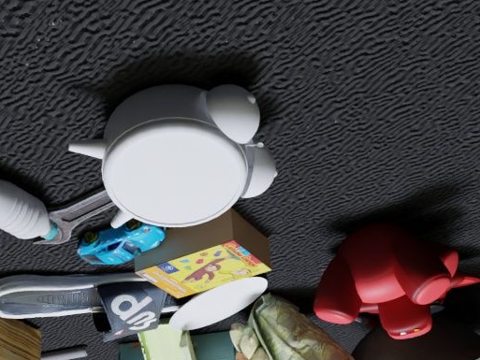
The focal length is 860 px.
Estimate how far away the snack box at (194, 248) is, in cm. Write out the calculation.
Opposite edges: (137, 274), (264, 236)
Physical size ≈ 15.0 cm
Apparent size = √((264 − 137)² + (274 − 236)²) = 133 px
Depth = focal length × physical size / apparent size = 860 × 15.0 / 133 = 97.0 cm
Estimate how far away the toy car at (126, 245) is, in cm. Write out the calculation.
Opposite edges: (78, 254), (165, 231)
Physical size ≈ 9.9 cm
Apparent size = √((165 − 78)² + (254 − 231)²) = 90 px
Depth = focal length × physical size / apparent size = 860 × 9.9 / 90 = 94.6 cm
